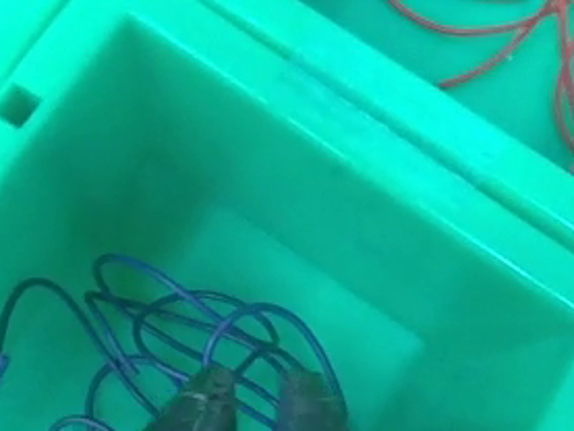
[request] farther from camera: the spot at pixel (94, 313) or the spot at pixel (44, 46)?
[reply] The spot at pixel (94, 313).
[request] Would the spot at pixel (562, 342) be farther from the viewpoint than the spot at pixel (510, 125)? True or false?
[reply] False.
[request] What distance is the spot at pixel (369, 299) from the camera at? No need to be exact.
[reply] 9in.
[request] Looking at this photo, what's the depth of the spot at pixel (396, 376)? No need to be exact.
[reply] 9in.
[request] Report the depth value at the spot at pixel (336, 390). No need to be exact.
[reply] 9in.
